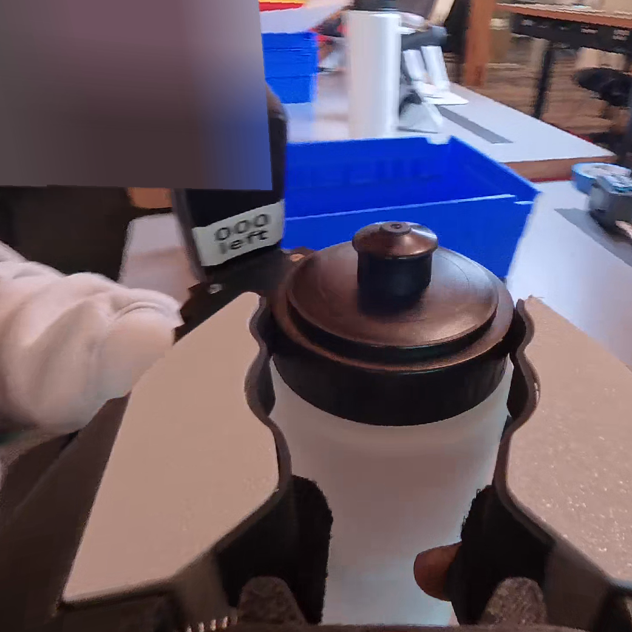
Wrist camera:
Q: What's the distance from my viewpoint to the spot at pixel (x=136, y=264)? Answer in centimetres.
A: It's about 57.7 centimetres away.
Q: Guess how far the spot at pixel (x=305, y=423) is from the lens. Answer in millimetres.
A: The spot at pixel (x=305, y=423) sits about 328 millimetres away.
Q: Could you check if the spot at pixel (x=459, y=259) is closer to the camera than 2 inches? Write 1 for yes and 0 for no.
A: 0
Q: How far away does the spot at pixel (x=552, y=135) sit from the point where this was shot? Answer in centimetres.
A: The camera is 86.4 centimetres from the spot at pixel (x=552, y=135).
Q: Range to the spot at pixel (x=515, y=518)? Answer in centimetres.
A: About 6.5 centimetres.
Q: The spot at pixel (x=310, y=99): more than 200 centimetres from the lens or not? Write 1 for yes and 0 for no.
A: 0
